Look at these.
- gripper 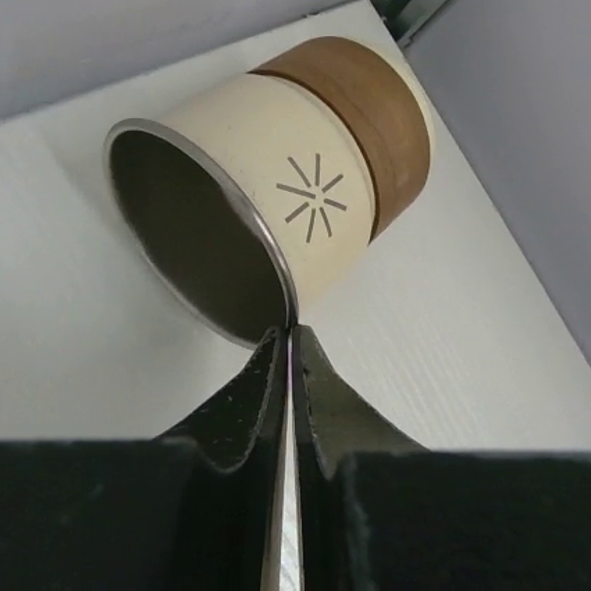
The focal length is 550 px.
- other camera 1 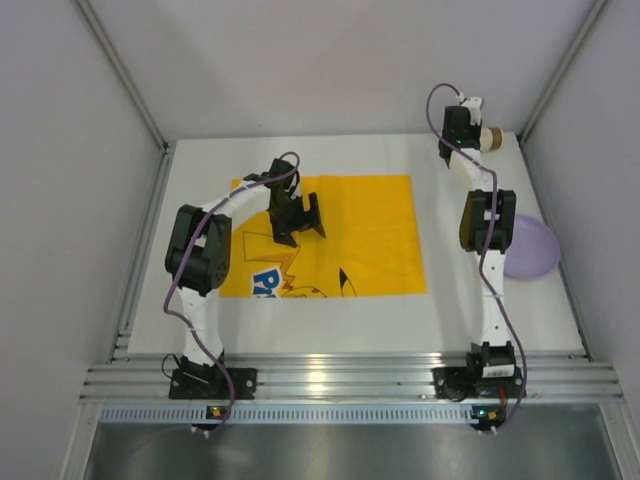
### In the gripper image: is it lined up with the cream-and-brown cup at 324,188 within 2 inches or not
Yes.

